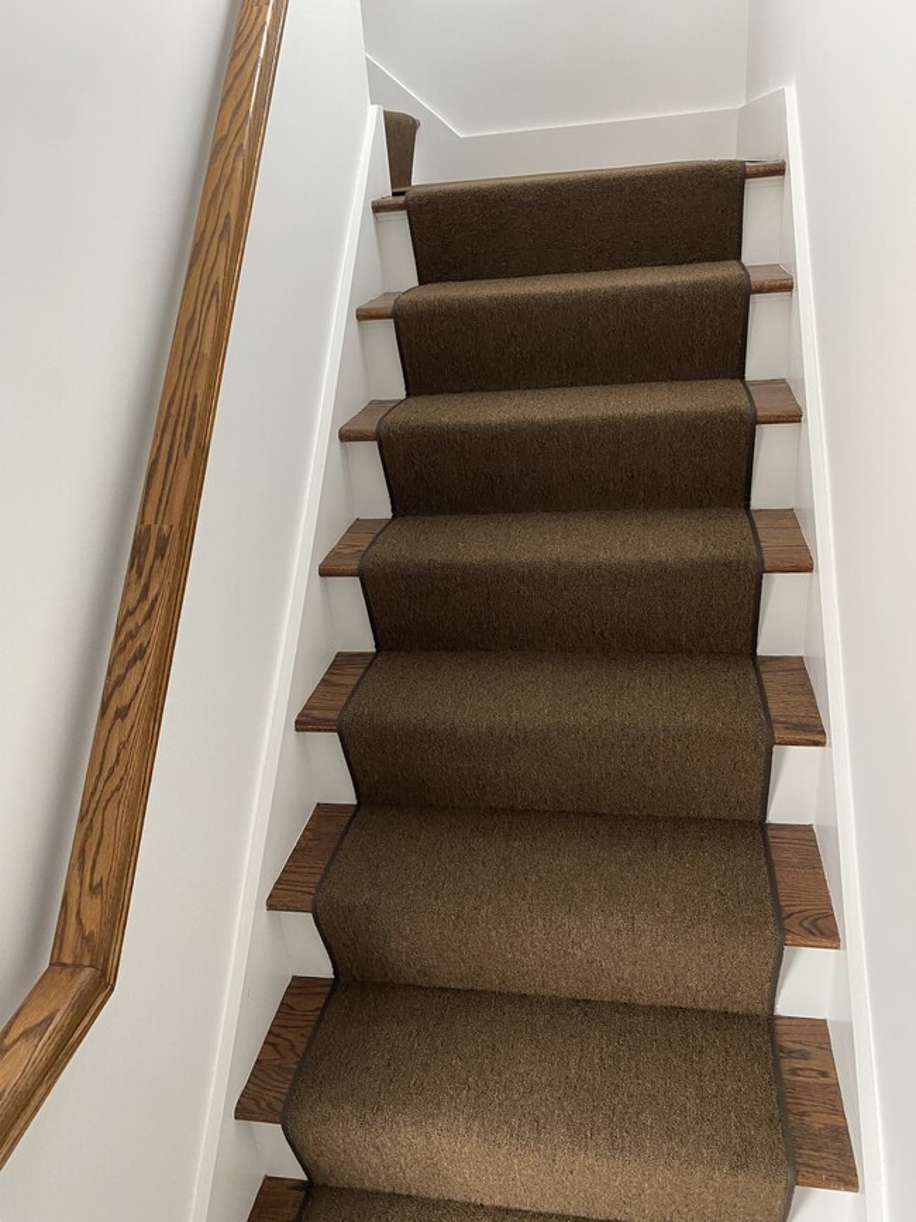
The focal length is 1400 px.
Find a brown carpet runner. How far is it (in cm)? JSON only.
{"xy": [554, 906], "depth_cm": 223.0}
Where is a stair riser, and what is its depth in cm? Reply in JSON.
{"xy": [792, 976], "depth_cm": 215.6}
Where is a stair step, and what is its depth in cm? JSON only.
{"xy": [794, 1062], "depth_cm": 211.3}
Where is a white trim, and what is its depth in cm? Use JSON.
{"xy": [836, 685], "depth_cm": 216.7}
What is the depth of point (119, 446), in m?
1.86
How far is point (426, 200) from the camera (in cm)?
293.1
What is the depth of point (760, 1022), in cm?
218.9
